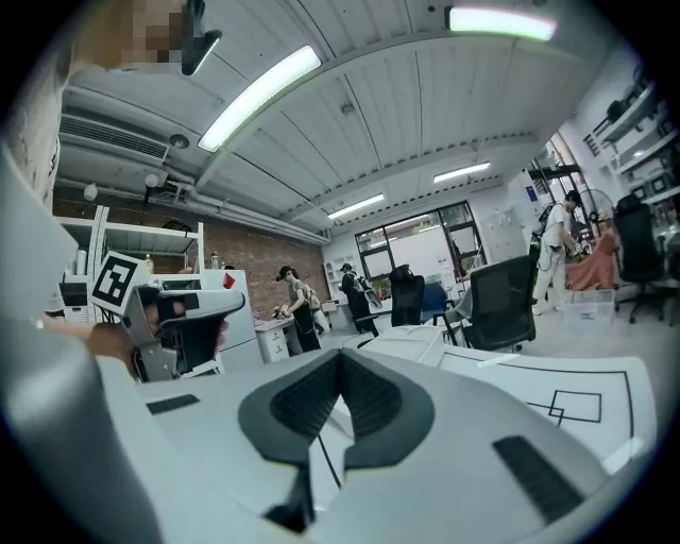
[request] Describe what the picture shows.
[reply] A fisheye view past dark gripper jaws shows a bright workshop or office with a brick wall, office chairs, shelves, ceiling lights and several people standing in the background.
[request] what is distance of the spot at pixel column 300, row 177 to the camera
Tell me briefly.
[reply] Maybe 2.41 meters.
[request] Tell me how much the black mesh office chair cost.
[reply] I can't tell the chair's price from the photo.
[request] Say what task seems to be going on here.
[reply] Someone seems to be handling gripper devices at a table, though the exact task isn't clear.
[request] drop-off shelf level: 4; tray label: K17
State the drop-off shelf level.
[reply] The drop-off shelf level is 4.
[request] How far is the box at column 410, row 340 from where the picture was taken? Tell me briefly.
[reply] Looks like 0.42 meters.
